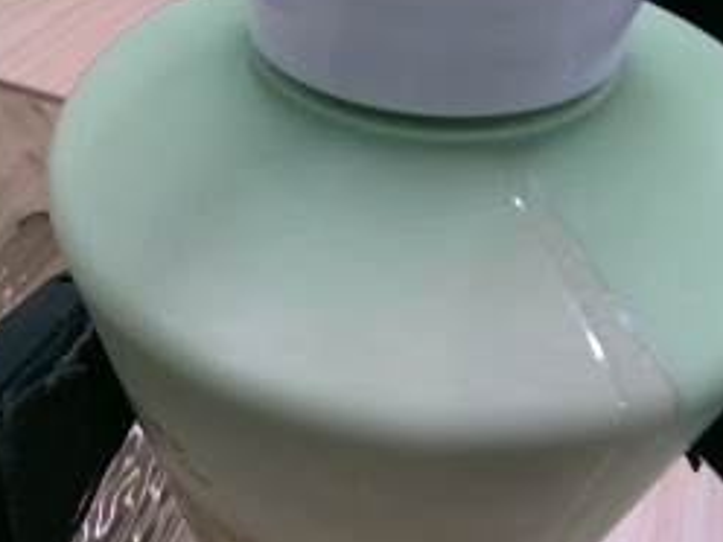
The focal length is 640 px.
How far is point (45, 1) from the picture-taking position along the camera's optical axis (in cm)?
45.8

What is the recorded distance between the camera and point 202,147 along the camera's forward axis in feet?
0.20

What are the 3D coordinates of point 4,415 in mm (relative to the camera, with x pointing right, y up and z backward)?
(-35, -14, -62)

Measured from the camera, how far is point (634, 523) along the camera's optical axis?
0.744 ft

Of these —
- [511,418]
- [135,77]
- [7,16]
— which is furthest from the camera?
[7,16]

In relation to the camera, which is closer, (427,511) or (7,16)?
(427,511)

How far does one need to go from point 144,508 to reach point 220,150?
0.20 m

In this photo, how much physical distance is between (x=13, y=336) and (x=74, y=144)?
0.03 meters

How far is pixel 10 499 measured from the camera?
64 mm

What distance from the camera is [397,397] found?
4.7cm

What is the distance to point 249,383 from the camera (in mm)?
48

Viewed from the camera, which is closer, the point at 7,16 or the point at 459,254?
the point at 459,254

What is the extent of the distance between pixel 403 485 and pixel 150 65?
51 millimetres

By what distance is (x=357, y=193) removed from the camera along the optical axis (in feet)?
0.18

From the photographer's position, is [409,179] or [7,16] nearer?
[409,179]

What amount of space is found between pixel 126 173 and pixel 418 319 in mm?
32

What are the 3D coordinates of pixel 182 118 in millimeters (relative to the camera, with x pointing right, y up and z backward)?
(-18, 15, -63)

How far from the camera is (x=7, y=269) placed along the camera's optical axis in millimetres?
286

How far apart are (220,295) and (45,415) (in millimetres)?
30

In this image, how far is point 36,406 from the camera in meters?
0.07

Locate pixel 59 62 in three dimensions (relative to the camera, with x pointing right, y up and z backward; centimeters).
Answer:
(-19.7, 13.6, -40.4)

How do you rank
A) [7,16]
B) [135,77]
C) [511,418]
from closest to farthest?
[511,418], [135,77], [7,16]

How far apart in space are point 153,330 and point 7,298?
26.5 cm
